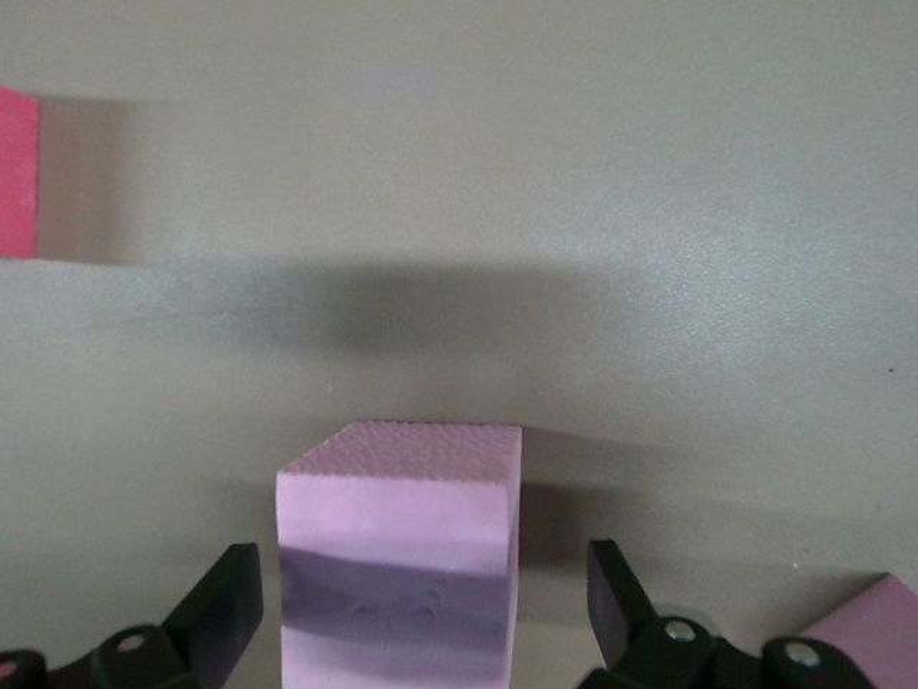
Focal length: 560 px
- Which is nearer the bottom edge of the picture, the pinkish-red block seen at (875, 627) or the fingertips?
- The pinkish-red block seen at (875, 627)
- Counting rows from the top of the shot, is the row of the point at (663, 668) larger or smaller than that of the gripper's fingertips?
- Larger
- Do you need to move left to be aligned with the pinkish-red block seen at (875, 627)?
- No
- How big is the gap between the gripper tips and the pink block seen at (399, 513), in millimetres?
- 38 mm
